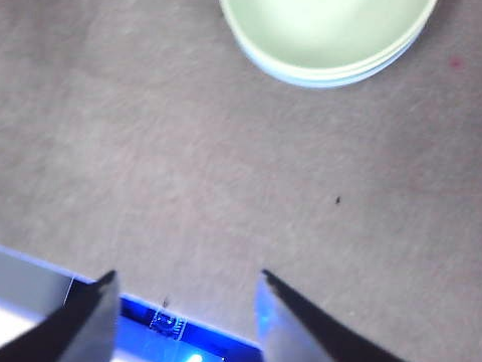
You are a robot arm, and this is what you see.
claw alignment to the stacked bowls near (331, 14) (centimeters; count right and down as positive)	11.2, -7.5
the stacked bowls forward separation from fingertips along the tool axis (centimeters)	26.7
